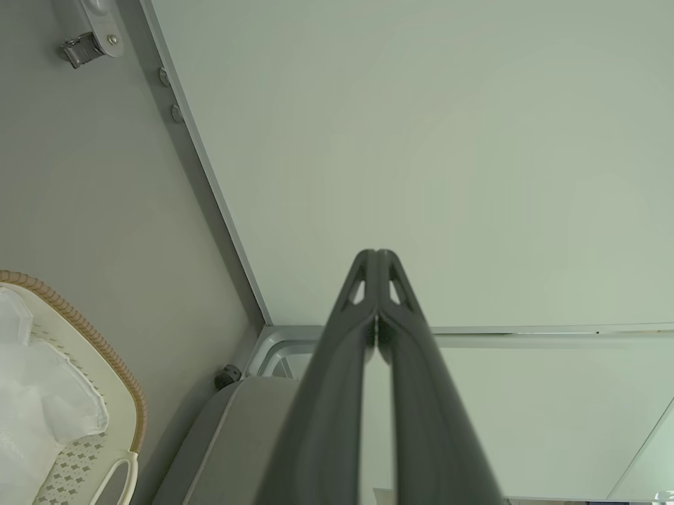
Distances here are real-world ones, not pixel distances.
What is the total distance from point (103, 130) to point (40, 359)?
0.369m

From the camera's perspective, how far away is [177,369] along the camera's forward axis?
2.412 feet

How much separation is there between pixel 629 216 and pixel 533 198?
18.9cm

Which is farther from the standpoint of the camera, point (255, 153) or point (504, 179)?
point (255, 153)

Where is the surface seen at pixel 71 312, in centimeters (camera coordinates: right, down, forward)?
(-27.5, 6.2, 37.3)

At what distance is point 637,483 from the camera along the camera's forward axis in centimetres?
113.8

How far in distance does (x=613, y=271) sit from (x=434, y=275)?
381mm

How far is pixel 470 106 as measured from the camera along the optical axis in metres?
0.556

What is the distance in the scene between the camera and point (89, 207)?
556 millimetres

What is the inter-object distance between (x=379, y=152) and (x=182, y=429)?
694 mm

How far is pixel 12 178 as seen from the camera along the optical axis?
45.1 centimetres

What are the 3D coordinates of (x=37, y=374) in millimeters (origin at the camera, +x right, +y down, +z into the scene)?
(-345, 142, 412)

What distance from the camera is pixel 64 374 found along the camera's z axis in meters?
0.425

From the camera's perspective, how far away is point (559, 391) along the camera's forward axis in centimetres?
92.7

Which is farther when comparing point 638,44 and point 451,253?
point 451,253

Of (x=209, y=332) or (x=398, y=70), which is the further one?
(x=209, y=332)

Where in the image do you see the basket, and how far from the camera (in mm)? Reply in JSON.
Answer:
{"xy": [78, 325], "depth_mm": 381}

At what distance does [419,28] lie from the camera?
50.6 centimetres
